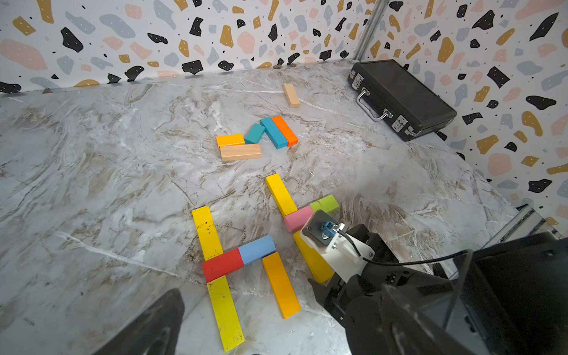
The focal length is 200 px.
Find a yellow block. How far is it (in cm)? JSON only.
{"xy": [217, 287], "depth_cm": 30.1}
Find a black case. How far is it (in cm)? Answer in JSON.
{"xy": [419, 114], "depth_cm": 56.0}
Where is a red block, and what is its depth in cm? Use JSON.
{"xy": [223, 264], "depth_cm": 31.9}
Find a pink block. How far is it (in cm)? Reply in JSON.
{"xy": [294, 221], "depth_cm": 37.9}
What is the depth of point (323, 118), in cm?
57.7
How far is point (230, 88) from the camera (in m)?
0.573
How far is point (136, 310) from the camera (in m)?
0.281
